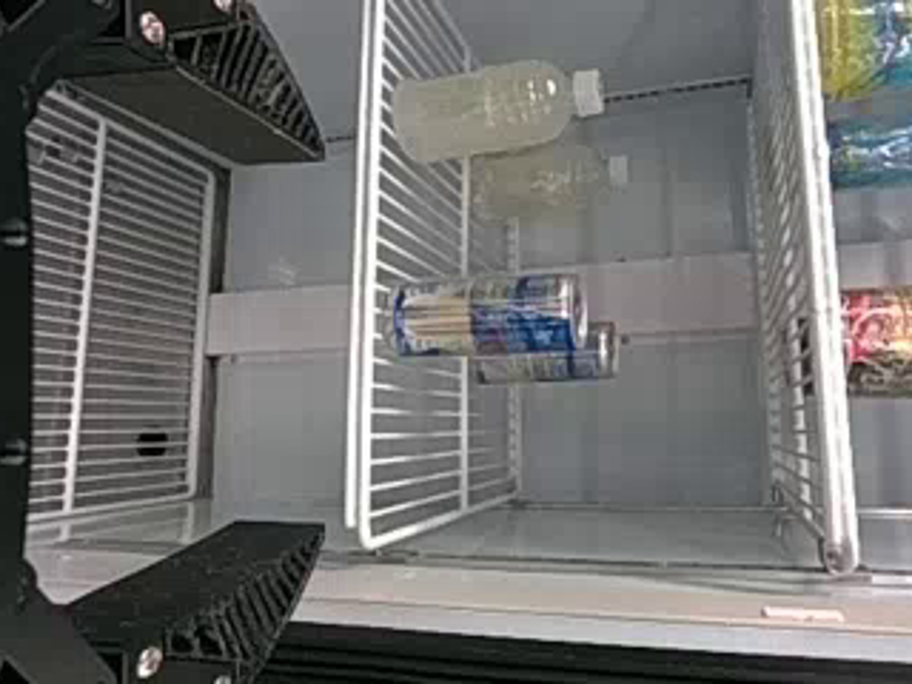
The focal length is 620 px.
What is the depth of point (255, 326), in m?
0.82
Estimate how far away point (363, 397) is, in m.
0.40
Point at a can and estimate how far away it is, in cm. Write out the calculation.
Location: (488, 314)
Endpoints: (391, 320), (584, 312)
Size in the image = sqrt((584 - 391)^2 + (320 - 312)^2) = 193 px
Physical size ≈ 13.3 cm
Distance from the camera = focal length * physical size / size in the image = 620 * 13.3 / 193 = 42.7 cm
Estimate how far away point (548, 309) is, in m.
0.40
